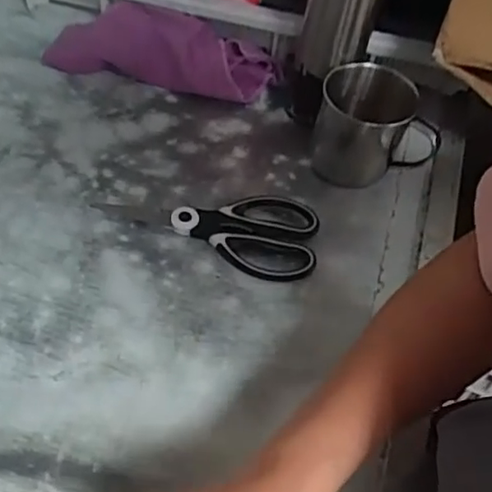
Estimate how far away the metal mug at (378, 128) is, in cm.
54.6
